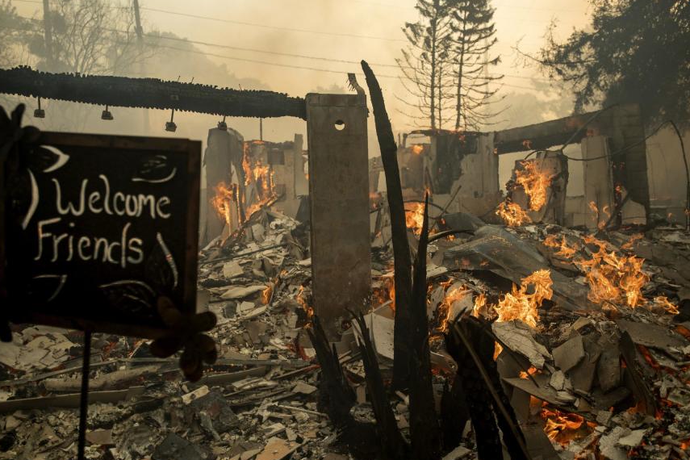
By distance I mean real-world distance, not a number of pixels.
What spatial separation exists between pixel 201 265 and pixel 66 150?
34.0 feet

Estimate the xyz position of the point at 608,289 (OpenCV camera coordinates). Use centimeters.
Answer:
(510, 115, 808)

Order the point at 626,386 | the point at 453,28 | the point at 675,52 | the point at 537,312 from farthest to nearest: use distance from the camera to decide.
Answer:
the point at 453,28 > the point at 675,52 > the point at 537,312 > the point at 626,386

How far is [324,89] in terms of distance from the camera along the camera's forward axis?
6686cm

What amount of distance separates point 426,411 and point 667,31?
73.5 feet

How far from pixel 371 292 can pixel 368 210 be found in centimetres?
151

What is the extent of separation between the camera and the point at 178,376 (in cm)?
606

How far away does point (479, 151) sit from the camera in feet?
61.4

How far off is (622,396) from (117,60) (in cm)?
3674

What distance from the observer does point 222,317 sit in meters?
8.52

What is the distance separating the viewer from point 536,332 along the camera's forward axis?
19.6 ft

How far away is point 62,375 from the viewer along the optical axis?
599 cm

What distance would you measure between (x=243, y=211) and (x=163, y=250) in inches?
593

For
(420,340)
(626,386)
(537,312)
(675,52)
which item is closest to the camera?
(420,340)

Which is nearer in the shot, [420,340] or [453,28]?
[420,340]

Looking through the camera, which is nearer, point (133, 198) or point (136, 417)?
point (133, 198)

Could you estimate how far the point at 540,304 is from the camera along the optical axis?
7.28 metres

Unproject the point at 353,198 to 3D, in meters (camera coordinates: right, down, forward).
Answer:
(0.13, -0.55, 7.12)

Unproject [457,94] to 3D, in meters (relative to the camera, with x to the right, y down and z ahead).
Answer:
(7.80, -9.46, 28.54)

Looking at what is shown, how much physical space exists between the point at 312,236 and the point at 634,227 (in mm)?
12258

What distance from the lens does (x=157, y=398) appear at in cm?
530

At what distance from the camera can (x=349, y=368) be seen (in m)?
6.15
